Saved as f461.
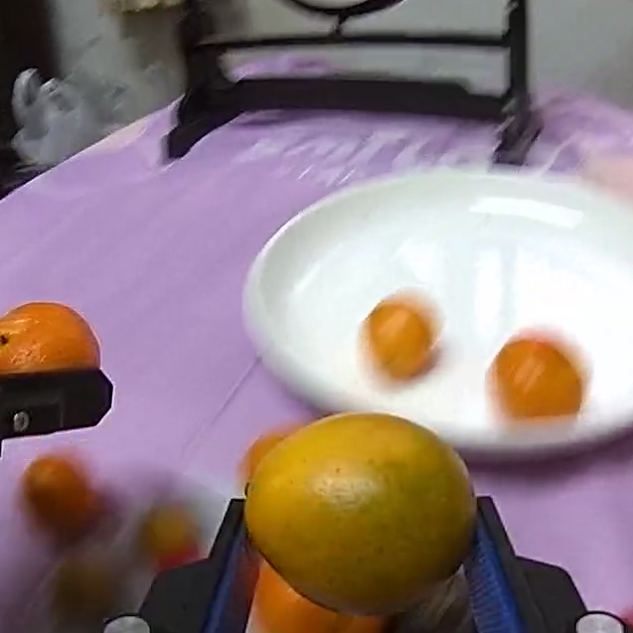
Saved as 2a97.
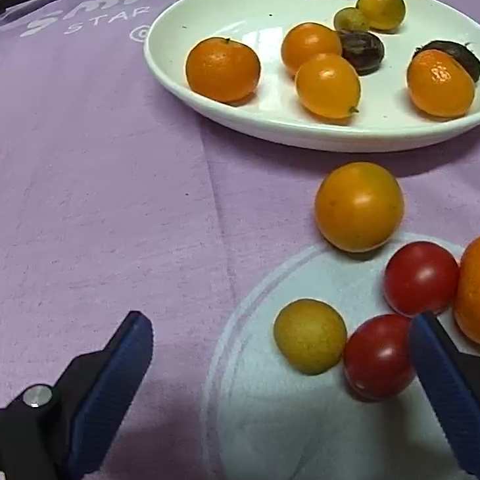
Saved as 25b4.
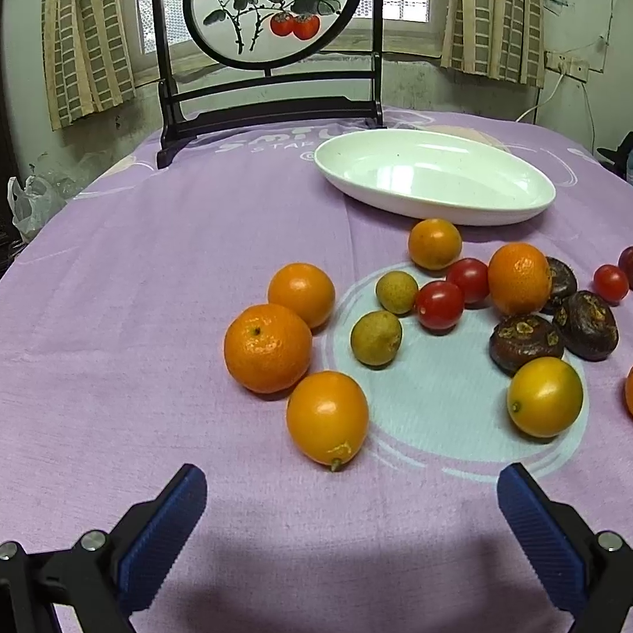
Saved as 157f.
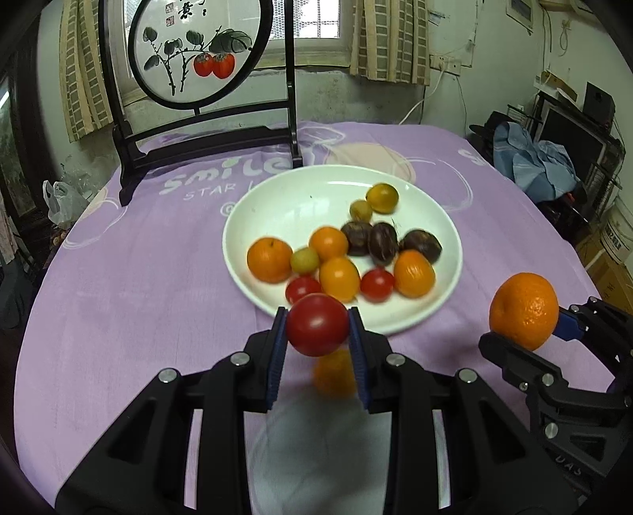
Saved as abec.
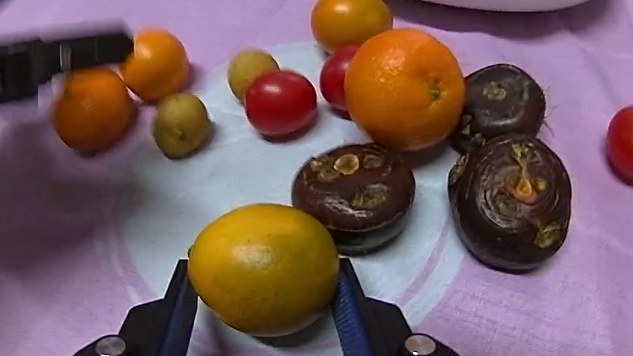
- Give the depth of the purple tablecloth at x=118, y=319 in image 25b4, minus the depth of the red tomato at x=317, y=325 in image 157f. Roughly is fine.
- 4 in
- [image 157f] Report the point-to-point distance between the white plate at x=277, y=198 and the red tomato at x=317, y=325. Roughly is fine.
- 9 in
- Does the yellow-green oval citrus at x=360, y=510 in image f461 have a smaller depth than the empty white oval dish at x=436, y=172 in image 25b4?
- Yes
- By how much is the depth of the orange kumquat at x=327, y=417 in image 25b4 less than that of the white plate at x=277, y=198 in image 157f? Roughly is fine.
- 7 in
